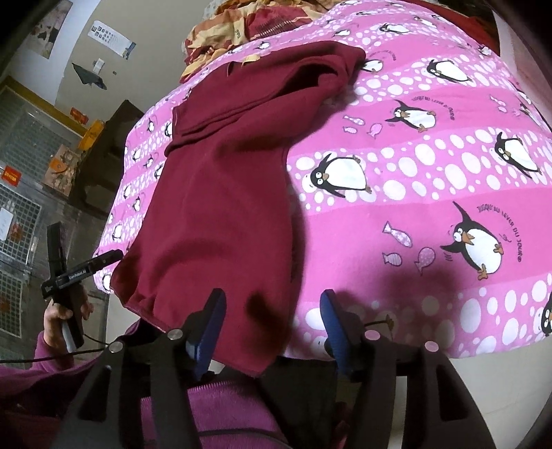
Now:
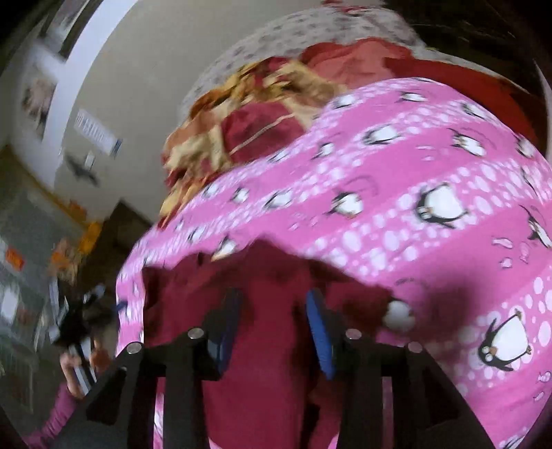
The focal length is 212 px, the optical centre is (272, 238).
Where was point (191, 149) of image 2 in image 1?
[216, 33]
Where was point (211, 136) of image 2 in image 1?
[235, 25]
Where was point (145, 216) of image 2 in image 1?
hidden
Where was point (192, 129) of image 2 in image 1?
[219, 19]
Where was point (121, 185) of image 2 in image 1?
[128, 86]
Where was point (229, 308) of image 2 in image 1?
on the gripper
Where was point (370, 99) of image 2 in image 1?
[367, 2]
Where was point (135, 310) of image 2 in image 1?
[144, 147]
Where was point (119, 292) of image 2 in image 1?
[129, 142]
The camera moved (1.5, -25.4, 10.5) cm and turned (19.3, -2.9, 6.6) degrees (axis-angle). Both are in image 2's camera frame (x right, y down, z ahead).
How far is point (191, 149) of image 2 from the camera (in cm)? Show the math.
Match in image 1: (216, 33)
Lens distortion: too large to triangulate
Depth by eye ≈ 65.8 cm
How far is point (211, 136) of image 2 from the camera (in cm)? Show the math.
Match in image 1: (235, 25)
Lens distortion: too large to triangulate
Depth by eye ≈ 67.4 cm
